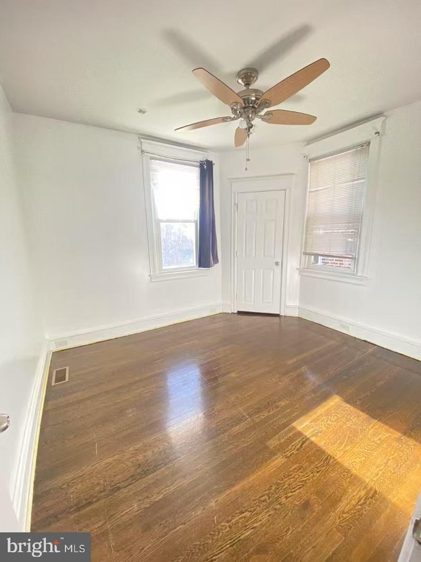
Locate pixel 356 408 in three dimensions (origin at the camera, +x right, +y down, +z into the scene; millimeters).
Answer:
(1160, 1016, 1888)

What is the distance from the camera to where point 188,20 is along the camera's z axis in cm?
144

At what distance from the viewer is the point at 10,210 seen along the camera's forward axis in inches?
74.5

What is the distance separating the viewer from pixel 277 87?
5.36 ft

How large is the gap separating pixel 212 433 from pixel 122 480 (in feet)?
2.00

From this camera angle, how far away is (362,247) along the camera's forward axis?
294cm

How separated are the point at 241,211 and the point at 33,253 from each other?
289cm

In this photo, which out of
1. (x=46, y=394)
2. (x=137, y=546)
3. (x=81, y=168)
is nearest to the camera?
(x=137, y=546)

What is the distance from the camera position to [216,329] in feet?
11.4

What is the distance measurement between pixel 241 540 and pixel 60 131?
3695 millimetres

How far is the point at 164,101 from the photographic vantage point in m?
2.28

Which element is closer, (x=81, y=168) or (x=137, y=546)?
(x=137, y=546)

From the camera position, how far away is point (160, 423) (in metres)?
1.76

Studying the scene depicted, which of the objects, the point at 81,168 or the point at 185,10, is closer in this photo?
the point at 185,10

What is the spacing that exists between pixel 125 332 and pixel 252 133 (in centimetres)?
312

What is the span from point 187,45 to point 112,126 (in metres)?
1.57

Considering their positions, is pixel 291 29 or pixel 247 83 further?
pixel 247 83

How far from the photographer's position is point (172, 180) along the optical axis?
11.3 feet

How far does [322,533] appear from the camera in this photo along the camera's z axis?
111cm

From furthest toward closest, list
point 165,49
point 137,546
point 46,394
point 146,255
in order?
1. point 146,255
2. point 46,394
3. point 165,49
4. point 137,546

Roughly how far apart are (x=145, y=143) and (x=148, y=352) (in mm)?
2662

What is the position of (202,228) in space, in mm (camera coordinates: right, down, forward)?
(-127, -801, 3654)

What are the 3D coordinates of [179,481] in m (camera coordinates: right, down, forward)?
(-0.18, 1.14, 1.36)
